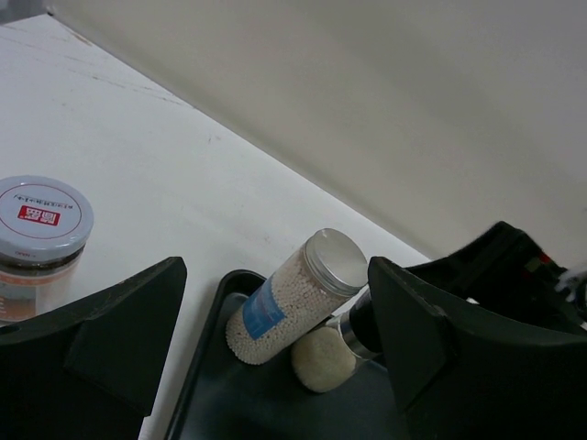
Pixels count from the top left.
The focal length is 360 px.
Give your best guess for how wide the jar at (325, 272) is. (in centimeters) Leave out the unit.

5.4

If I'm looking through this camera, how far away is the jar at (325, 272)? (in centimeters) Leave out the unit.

26.4

